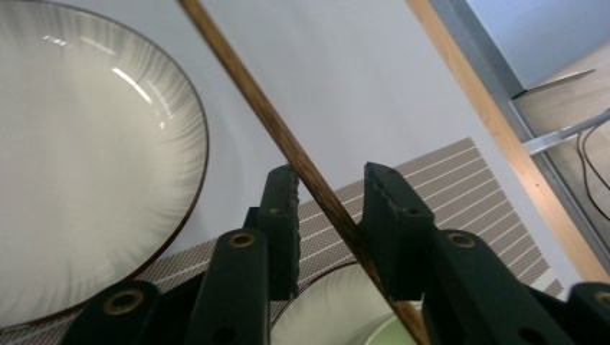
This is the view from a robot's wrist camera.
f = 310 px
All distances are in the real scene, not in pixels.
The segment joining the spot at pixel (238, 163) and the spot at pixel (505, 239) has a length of 266 millimetres.
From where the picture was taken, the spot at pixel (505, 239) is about 303 millimetres away.
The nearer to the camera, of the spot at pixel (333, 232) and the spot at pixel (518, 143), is the spot at pixel (333, 232).
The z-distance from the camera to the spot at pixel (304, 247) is 228 millimetres.
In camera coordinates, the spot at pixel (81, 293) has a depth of 146 millimetres.
